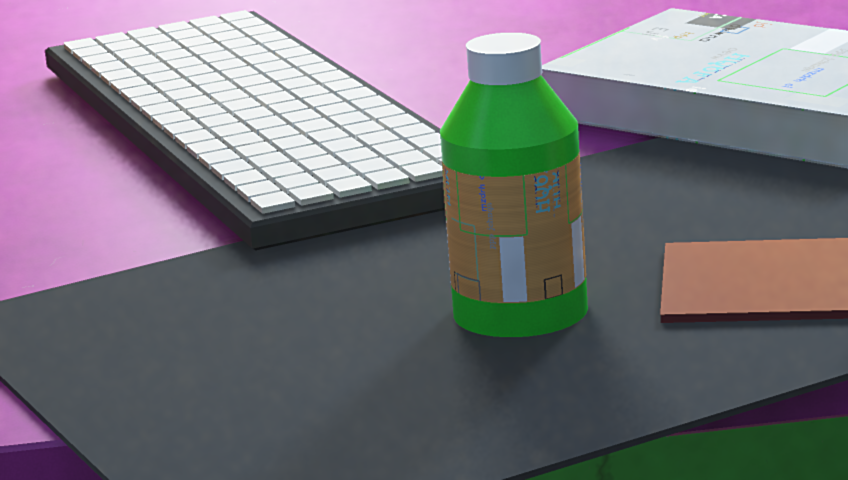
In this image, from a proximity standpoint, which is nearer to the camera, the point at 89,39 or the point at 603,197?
the point at 603,197

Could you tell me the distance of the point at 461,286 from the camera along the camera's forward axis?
1.02 metres

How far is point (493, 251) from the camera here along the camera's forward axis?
3.289 feet

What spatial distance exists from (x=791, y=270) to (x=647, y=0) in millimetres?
478

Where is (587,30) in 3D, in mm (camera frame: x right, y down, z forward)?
(95, -122, 1448)

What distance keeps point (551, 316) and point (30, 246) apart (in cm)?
28.4

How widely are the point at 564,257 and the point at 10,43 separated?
1.988 feet

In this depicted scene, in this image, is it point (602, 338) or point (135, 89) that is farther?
point (135, 89)

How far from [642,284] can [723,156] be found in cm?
17.0

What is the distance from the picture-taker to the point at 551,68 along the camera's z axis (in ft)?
4.19

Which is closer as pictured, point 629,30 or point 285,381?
point 285,381

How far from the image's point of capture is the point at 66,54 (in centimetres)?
141.9

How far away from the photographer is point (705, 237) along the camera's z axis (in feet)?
3.63

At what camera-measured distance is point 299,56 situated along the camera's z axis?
1371 millimetres

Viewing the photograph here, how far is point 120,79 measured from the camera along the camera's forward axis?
1.35 meters

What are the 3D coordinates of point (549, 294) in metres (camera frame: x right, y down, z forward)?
(0.051, 0.022, 1.010)

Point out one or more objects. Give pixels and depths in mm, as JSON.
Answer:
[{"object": "bottle", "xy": [513, 195], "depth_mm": 993}]

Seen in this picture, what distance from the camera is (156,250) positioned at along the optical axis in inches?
45.30
